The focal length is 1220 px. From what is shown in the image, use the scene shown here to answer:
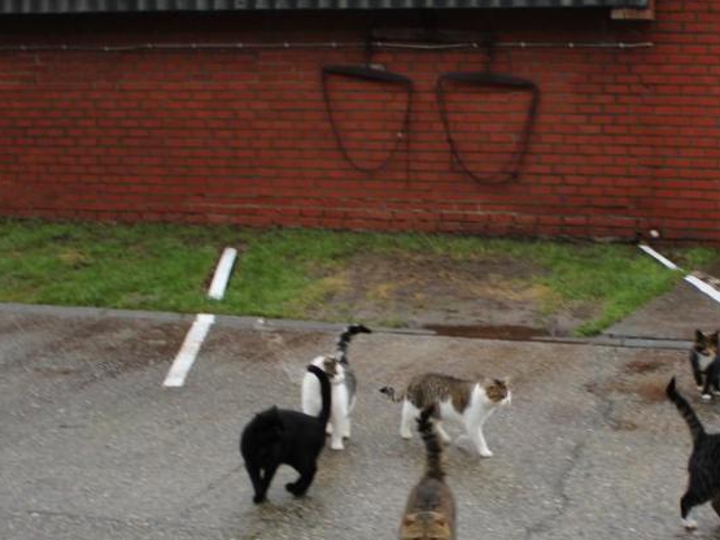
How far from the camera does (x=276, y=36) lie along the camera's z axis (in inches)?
482

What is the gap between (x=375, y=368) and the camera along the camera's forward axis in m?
7.73

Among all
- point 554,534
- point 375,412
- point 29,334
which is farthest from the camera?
point 29,334

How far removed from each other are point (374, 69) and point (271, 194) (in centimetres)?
163

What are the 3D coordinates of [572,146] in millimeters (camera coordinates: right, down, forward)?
(2017, -1175, 11430)

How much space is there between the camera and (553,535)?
4.88 metres

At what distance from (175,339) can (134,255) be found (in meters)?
2.92

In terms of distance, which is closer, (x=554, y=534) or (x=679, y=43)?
(x=554, y=534)

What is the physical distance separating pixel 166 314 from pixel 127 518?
13.7 ft

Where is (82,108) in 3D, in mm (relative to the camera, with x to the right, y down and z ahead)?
(-2839, -1660, 13018)

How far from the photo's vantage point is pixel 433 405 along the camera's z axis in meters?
6.03

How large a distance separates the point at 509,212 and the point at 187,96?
3.50 meters

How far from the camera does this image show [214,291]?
9.88 metres

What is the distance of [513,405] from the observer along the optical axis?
6822 millimetres

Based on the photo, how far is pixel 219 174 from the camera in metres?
12.6

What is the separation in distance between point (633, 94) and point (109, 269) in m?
4.99

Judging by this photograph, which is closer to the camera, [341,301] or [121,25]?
[341,301]

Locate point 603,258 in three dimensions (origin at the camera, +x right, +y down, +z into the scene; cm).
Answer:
(217, -10, 1067)

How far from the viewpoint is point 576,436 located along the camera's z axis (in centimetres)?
622

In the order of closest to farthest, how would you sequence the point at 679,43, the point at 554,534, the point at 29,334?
the point at 554,534 → the point at 29,334 → the point at 679,43

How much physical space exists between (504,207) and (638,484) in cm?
645

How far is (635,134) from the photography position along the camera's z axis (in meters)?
11.3

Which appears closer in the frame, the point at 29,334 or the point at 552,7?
the point at 29,334
